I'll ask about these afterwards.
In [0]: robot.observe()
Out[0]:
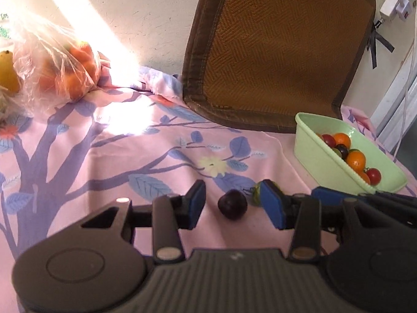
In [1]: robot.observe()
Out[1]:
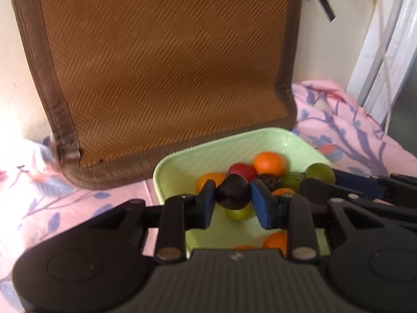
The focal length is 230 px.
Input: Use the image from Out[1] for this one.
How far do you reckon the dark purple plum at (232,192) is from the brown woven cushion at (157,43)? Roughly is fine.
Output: Around 20 cm.
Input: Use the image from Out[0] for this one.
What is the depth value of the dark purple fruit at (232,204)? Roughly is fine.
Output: Around 18 cm.
